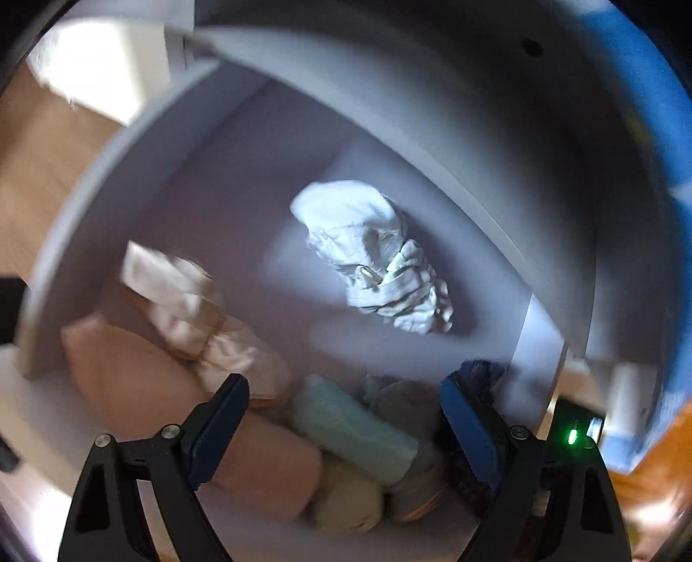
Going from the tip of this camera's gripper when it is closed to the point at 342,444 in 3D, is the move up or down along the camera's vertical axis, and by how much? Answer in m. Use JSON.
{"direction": "down", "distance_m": 0.069}

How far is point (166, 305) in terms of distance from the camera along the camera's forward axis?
127 millimetres

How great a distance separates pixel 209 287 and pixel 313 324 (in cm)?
9.9

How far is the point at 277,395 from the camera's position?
0.177 metres

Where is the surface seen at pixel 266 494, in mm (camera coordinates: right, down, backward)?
(-49, 124, -131)

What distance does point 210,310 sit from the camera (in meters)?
0.141

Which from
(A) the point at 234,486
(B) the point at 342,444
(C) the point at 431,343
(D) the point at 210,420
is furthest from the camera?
(C) the point at 431,343

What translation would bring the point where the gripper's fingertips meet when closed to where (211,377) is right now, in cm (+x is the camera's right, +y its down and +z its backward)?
(-8.4, 1.5, -1.9)

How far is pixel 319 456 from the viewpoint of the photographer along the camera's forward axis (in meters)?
0.162

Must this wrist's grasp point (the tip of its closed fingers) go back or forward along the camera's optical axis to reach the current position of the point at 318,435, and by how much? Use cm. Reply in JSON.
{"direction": "forward", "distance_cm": 4.5}

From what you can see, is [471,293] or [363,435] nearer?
[363,435]

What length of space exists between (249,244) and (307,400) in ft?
0.423

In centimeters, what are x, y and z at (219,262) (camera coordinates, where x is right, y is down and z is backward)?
(-9.7, -2.8, -19.1)

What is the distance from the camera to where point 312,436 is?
0.577ft

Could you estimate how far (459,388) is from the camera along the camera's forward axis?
0.094 m

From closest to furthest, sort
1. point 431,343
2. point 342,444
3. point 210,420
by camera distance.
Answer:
point 210,420 → point 342,444 → point 431,343

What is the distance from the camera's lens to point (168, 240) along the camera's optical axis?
17.5 centimetres

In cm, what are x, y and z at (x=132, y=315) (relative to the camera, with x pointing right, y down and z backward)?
(-16.0, 1.3, -15.4)

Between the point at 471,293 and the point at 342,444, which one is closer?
the point at 342,444

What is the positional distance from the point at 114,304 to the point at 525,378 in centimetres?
42.6

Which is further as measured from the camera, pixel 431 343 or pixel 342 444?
pixel 431 343

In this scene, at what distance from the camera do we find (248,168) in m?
0.201

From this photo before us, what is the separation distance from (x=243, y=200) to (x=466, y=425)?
0.215 m

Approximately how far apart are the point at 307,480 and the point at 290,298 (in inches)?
5.44

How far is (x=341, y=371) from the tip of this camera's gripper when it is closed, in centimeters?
9.6

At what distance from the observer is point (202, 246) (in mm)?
186

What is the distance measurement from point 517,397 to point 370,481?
0.217 m
